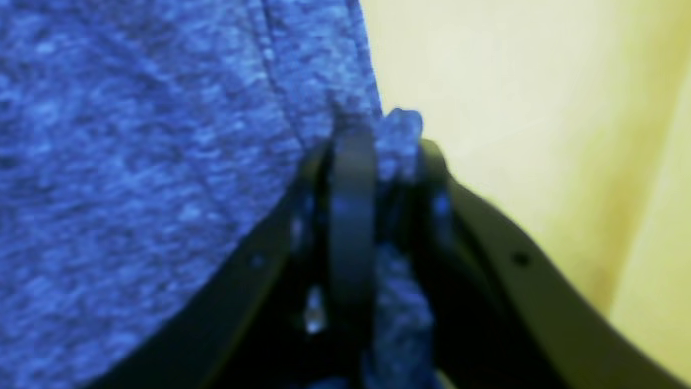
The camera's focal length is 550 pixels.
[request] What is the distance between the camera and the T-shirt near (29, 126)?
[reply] about 12.5 cm
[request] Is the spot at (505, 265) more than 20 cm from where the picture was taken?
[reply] no
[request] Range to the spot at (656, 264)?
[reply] about 11.4 cm
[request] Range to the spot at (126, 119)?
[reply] about 12.2 cm
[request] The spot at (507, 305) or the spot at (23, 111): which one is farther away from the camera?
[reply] the spot at (23, 111)
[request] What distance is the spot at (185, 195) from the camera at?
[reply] about 12.1 cm
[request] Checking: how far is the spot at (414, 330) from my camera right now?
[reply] about 9.5 cm
